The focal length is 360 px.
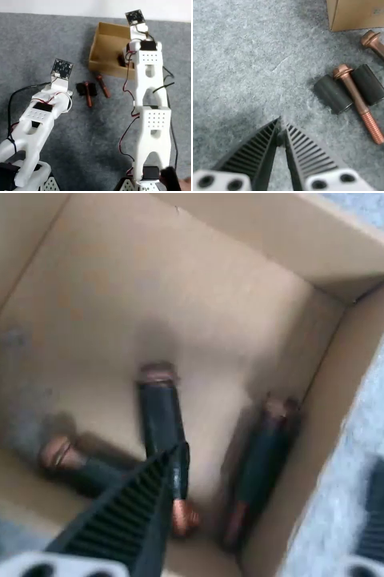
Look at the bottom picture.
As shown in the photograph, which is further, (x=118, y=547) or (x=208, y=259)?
(x=208, y=259)

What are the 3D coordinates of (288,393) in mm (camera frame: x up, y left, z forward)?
(-4, -49, 181)

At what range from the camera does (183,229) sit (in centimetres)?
18.7

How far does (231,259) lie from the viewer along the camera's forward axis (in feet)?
0.61

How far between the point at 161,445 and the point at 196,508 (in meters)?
0.04

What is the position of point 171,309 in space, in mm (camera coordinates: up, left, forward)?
(38, 11, 184)

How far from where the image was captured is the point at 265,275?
187 millimetres

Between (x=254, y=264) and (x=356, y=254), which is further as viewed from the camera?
(x=254, y=264)

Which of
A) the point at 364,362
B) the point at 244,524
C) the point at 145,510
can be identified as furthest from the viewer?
the point at 244,524

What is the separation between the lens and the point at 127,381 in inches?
7.07

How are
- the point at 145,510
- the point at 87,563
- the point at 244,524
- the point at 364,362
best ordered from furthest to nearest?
the point at 244,524
the point at 364,362
the point at 145,510
the point at 87,563

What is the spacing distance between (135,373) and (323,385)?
3.60 inches

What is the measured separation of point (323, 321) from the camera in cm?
18.5

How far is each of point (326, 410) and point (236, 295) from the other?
0.07 meters

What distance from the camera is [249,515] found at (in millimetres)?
167

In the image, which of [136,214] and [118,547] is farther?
[136,214]

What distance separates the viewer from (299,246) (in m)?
0.17

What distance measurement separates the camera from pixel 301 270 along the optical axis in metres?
0.18

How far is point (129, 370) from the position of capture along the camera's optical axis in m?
0.18

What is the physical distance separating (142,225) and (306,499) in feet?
0.50

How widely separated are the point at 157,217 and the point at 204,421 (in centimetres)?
10.7

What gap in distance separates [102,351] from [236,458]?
8.4 cm

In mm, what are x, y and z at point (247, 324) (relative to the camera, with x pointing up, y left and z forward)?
(31, -29, 185)
